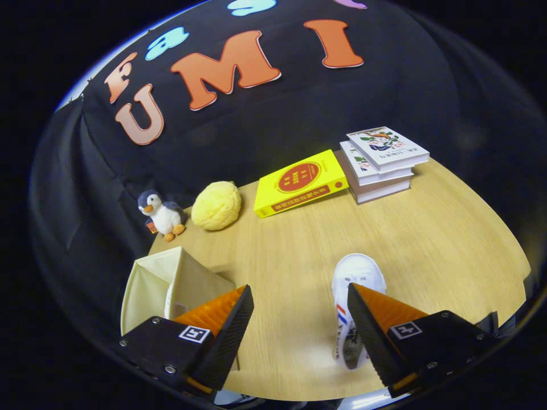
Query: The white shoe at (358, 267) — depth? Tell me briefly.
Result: The white shoe at (358, 267) sits about 24.3 cm away.
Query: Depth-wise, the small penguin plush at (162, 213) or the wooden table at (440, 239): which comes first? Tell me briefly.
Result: The nearer one is the wooden table.
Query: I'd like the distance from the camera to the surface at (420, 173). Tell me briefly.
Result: I'd say 38.9 cm.
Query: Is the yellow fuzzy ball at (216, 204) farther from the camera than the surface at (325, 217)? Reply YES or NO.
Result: YES
